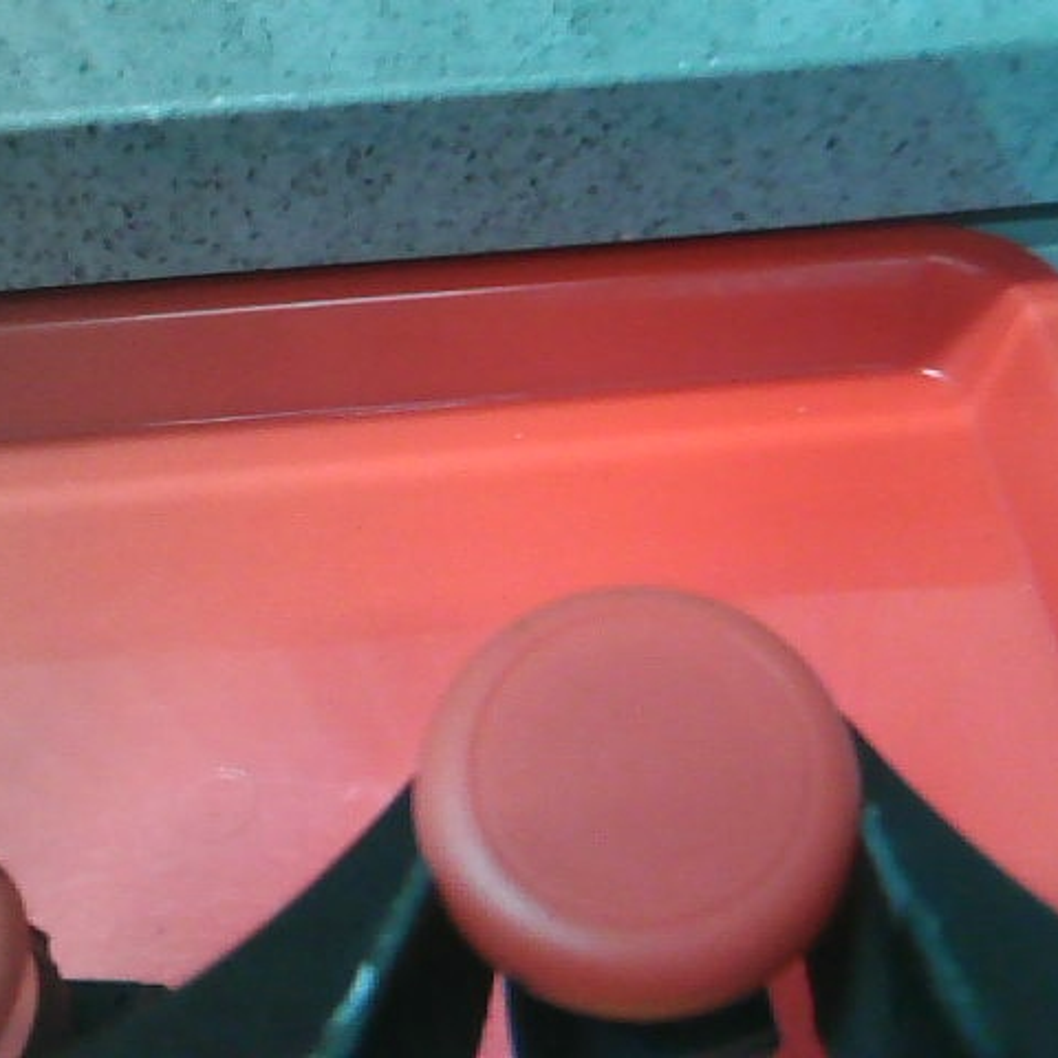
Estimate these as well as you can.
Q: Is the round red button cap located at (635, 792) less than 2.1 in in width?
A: yes
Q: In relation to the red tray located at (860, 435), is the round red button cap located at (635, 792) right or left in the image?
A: left
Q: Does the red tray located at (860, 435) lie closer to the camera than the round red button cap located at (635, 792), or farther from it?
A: farther
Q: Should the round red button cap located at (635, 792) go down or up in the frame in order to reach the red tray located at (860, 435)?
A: up
